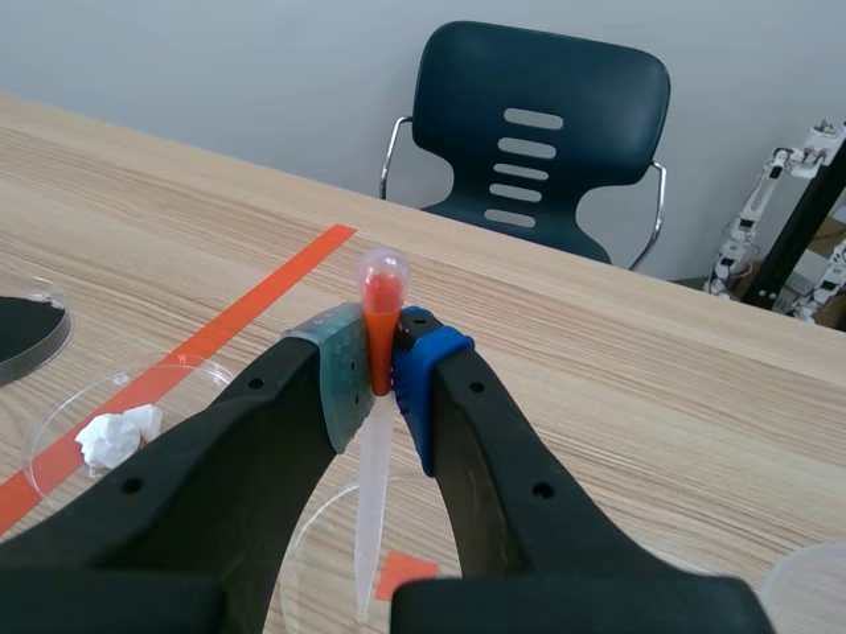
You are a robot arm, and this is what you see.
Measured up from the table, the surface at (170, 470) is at 5.9in.
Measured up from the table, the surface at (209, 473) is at 5.8in.
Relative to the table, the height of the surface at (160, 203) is 0.0in.
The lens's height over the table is 8.2in.
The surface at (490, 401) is 5.8in above the table.
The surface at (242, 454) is 5.6in above the table.
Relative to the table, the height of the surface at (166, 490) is 5.9in.
